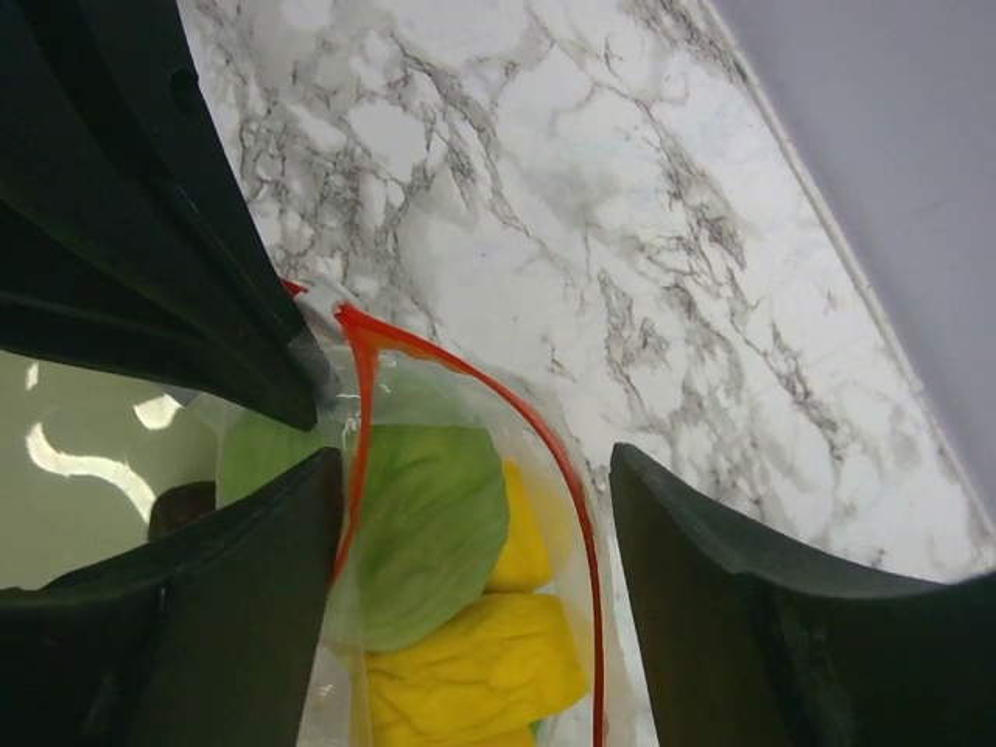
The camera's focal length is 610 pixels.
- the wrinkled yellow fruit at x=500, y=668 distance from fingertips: 11 cm
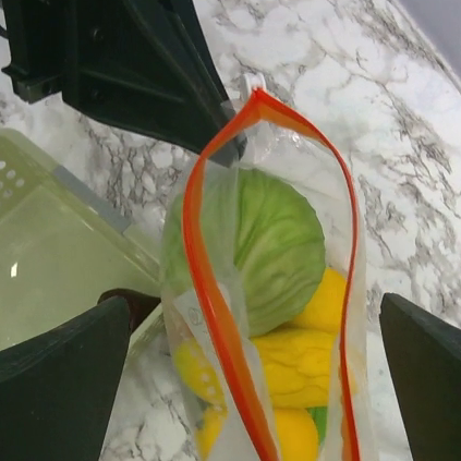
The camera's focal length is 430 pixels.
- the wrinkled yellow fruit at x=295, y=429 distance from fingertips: 16 cm
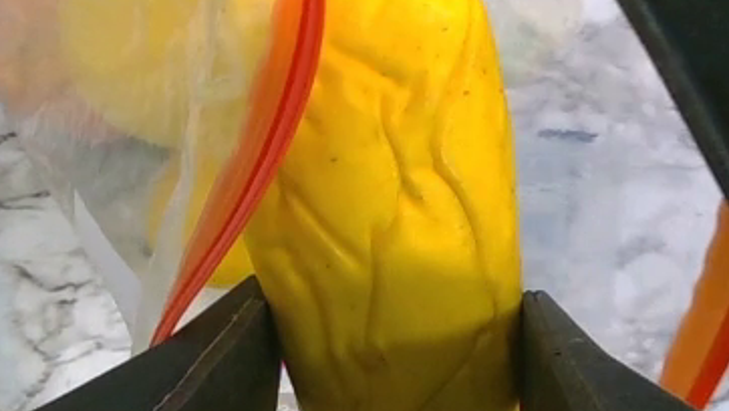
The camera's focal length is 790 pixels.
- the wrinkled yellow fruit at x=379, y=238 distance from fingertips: 3 cm
